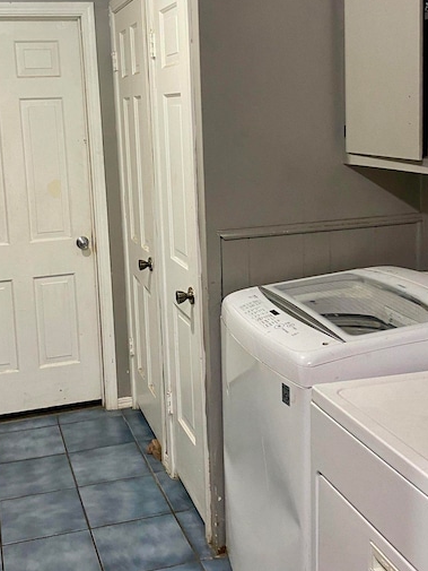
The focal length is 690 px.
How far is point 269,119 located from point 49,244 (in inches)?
63.1

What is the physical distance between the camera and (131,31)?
288cm

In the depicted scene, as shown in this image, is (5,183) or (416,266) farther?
(5,183)

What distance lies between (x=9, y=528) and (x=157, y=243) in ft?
4.02

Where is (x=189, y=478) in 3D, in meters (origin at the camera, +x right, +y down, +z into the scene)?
(-0.10, 0.75, 2.81)

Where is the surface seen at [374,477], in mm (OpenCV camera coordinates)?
(313, 373, 1426)

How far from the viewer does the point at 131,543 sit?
258 cm

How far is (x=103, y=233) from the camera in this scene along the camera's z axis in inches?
135

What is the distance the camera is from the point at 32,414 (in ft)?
11.9

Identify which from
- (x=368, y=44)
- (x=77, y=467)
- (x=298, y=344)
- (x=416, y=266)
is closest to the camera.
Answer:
(x=298, y=344)

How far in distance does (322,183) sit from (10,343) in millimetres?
1921

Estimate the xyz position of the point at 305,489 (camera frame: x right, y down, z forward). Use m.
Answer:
(0.22, 0.49, 1.74)

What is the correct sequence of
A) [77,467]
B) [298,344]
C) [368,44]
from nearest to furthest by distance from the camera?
[298,344] → [368,44] → [77,467]

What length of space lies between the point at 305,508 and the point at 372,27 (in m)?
1.36

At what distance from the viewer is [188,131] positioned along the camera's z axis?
229 centimetres

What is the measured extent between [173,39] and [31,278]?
61.6 inches

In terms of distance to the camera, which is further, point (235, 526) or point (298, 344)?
point (235, 526)

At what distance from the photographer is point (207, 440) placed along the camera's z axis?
2.45 m

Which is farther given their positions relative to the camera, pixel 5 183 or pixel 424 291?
pixel 5 183

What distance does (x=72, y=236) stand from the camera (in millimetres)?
3449

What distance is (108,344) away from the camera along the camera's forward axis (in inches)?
141

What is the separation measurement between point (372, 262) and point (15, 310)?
1.87 meters

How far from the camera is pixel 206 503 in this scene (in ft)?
8.40
